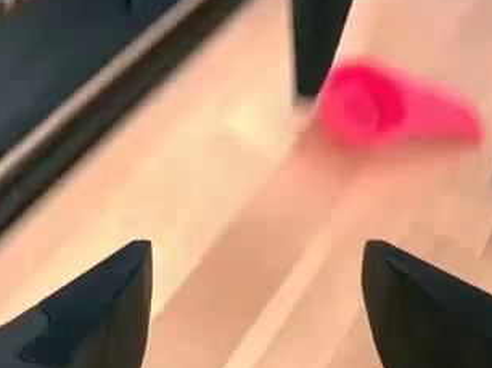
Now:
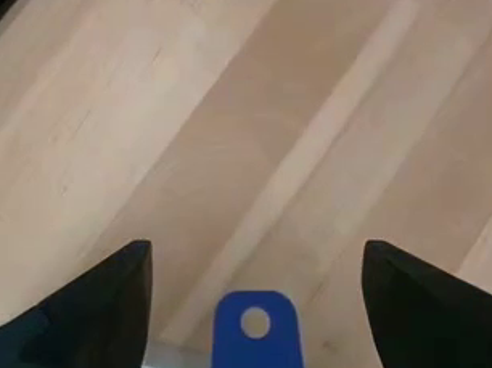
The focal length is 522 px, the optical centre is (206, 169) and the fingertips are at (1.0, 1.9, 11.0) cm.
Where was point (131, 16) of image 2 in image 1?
[106, 240]
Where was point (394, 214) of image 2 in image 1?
out of view
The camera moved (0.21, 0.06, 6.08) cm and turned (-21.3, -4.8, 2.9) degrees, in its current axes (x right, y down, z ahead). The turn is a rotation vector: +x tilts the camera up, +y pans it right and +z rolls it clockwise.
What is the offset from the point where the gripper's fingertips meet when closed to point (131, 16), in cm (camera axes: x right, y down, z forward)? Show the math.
Match in image 1: (106, 240)
Lens distortion: small
With the camera's turn undone = (106, 240) rotated by (21.3, 4.8, -2.9) degrees = (149, 47)
Parallax in y = 47 - 16 = 31 px
Pixels from centre = 47 - 169 = -122 px
Depth = (focal length × move down - pixels from centre × move ahead) / parallax = (522 × 0.06 - (-122) × 6.08) / 31 = (31.32 - (-741.76)) / 31 = 773.08 / 31 = 24.9 cm
Right of the camera = (x - centre x) × depth / focal length = (131 - 206) × 24.9 / 522 = -3.6 cm
Down from the camera = (y - centre y) × depth / focal length = (16 - 169) × 24.9 / 522 = -7.3 cm
From the fingertips = (right, down, depth) - fingertips = (-3.6, -7.3, 24.9) - (1.0, 1.9, 11.0) = (-4.6, -9.2, 13.9) cm
If I closed now, would that point be between the fingertips? no
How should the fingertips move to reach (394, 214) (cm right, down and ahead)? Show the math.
Match in image 1: out of view, so can't triangulate
Depth by eye ≈ 23.9 cm
Right of the camera = (x - centre x) × depth / focal length = (394 - 206) × 23.9 / 522 = 8.6 cm
Down from the camera = (y - centre y) × depth / focal length = (214 - 169) × 23.9 / 522 = 2.1 cm
From the fingertips = (right, down, depth) - fingertips = (8.6, 2.1, 23.9) - (1.0, 1.9, 11.0) = (7.6, 0.2, 12.9) cm
If I closed now, would that point be between the fingertips? no
